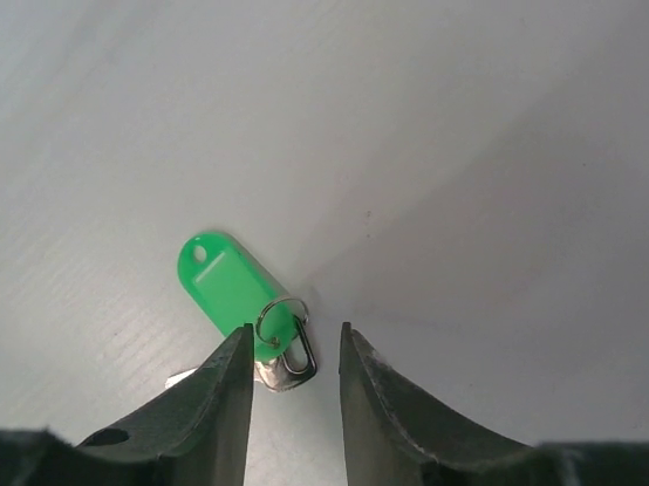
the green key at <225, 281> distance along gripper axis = 2.4 cm
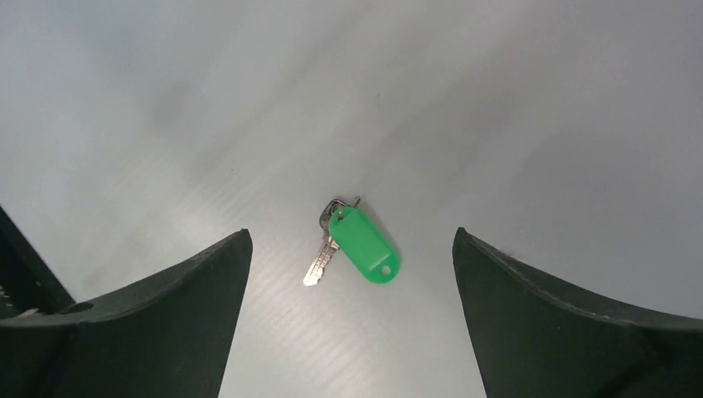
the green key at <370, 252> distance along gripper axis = 1.9 cm
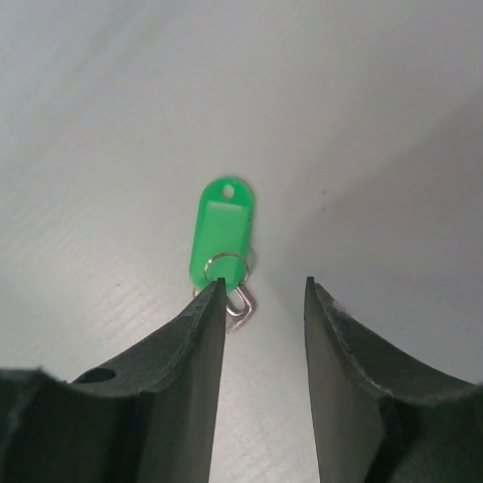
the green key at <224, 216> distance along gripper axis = 4.0 cm
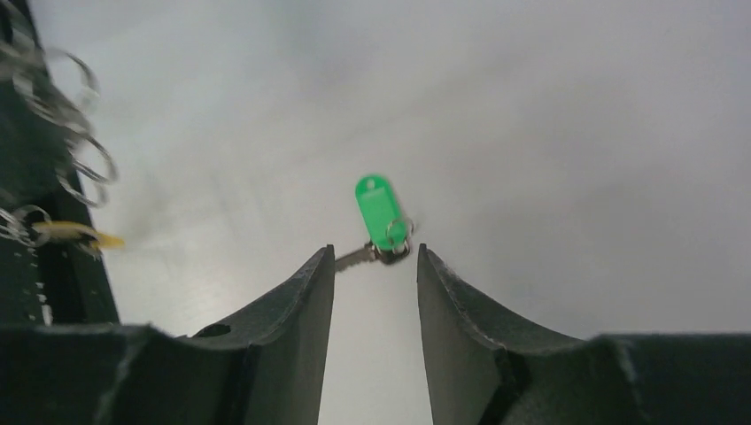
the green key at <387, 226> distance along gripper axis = 6.0 cm
